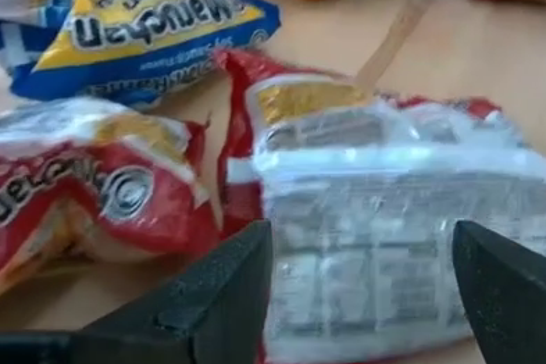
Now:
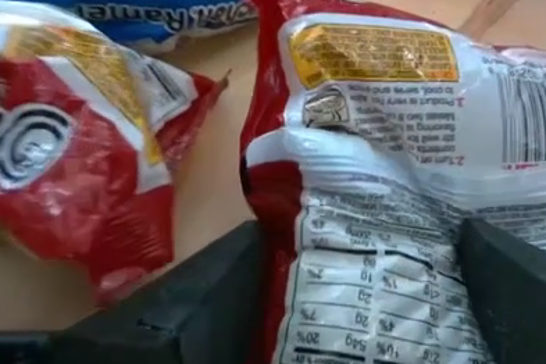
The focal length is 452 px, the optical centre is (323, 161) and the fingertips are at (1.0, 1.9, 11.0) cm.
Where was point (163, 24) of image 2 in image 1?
[152, 89]
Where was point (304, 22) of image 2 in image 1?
[263, 88]
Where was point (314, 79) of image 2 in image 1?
[273, 121]
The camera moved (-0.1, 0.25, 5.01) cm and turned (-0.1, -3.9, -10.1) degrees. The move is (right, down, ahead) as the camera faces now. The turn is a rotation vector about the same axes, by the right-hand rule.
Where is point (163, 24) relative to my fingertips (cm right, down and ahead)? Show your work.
In image 1: (152, 89)
Lens distortion: small
Corrected for the turn = (152, 89) rotated by (0.1, 3.9, 10.1) degrees = (201, 64)
Shift in y = 64 - 24 = 40 px
Pixels from centre = 64 - 161 = -97 px
Depth = (focal length * move down - pixels from centre * move ahead) / shift = (452 * 0.25 - (-97) * 5.01) / 40 = (113 - (-485.97)) / 40 = 598.97 / 40 = 15.0 cm
Right of the camera = (x - centre x) * depth / focal length = (163 - 323) * 15.0 / 452 = -5.3 cm
Down from the camera = (y - centre y) * depth / focal length = (24 - 161) * 15.0 / 452 = -4.5 cm
From the fingertips = (right, down, depth) - fingertips = (-5.3, -4.5, 15.0) - (1.0, 1.9, 11.0) = (-6.3, -6.4, 4.0) cm
Between the fingers? no
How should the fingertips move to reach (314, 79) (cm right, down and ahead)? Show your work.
In image 1: (273, 121)
Lens distortion: small
Corrected for the turn = (273, 121) rotated by (0.1, 3.9, 10.1) degrees = (312, 115)
Shift in y = 115 - 79 = 36 px
Pixels from centre = 115 - 161 = -46 px
Depth = (focal length * move down - pixels from centre * move ahead) / shift = (452 * 0.25 - (-46) * 5.01) / 36 = (113 - (-230.46)) / 36 = 343.46 / 36 = 9.5 cm
Right of the camera = (x - centre x) * depth / focal length = (314 - 323) * 9.5 / 452 = -0.2 cm
Down from the camera = (y - centre y) * depth / focal length = (79 - 161) * 9.5 / 452 = -1.7 cm
From the fingertips = (right, down, depth) - fingertips = (-0.2, -1.7, 9.5) - (1.0, 1.9, 11.0) = (-1.2, -3.6, -1.5) cm
Between the fingers? no
